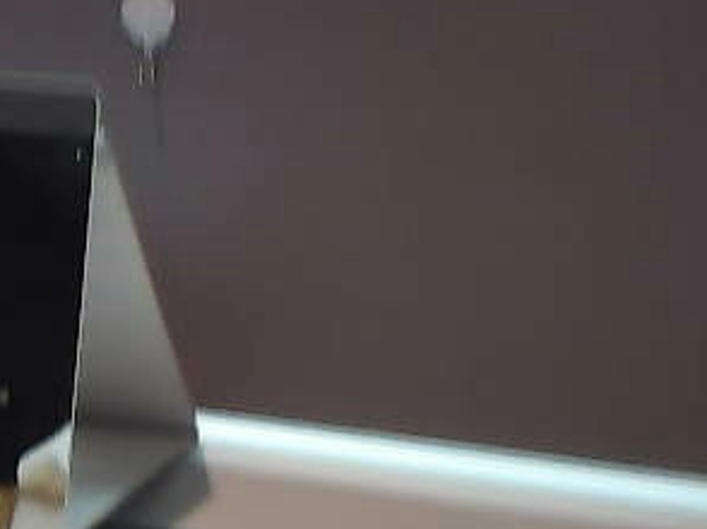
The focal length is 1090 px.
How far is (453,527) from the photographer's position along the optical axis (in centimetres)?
58.8

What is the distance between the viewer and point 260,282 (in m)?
0.639

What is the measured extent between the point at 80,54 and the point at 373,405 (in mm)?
264

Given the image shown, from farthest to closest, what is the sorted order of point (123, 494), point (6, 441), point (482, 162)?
point (482, 162) > point (123, 494) > point (6, 441)

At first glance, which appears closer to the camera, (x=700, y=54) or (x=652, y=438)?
(x=700, y=54)

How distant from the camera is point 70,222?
478 millimetres

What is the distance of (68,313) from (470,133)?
24.0 cm

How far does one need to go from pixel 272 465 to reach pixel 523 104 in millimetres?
253

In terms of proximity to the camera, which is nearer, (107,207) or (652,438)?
(107,207)

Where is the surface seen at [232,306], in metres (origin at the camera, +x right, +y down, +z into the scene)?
(-0.072, 0.025, 0.646)

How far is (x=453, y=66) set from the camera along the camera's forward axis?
58.9 cm

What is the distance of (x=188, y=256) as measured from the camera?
642 millimetres

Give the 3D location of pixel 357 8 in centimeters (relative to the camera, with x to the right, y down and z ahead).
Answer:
(0.1, -13.4, 58.9)

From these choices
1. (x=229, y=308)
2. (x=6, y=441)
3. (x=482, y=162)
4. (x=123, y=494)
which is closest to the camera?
(x=6, y=441)

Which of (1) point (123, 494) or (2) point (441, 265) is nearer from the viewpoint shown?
(1) point (123, 494)

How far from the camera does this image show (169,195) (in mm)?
635

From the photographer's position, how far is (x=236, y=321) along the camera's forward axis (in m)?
0.648

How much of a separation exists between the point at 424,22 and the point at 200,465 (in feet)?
0.926

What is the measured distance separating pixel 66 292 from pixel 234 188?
0.169 meters

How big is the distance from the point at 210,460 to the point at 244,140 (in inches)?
7.56

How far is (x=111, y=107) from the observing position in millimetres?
626

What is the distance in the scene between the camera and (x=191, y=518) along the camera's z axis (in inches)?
22.72

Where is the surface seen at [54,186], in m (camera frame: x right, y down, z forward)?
(-0.132, -0.035, 0.479)
